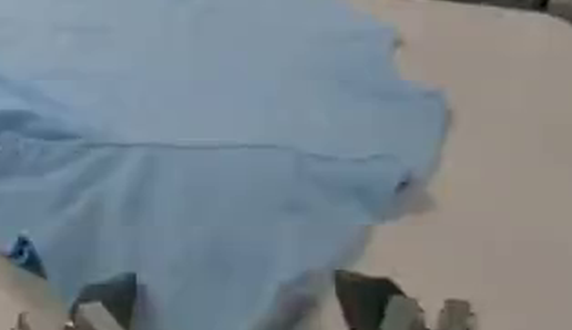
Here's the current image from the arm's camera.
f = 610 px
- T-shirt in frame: yes
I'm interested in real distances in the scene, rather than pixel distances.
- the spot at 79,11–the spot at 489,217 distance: 33 cm
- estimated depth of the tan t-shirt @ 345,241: not in the image
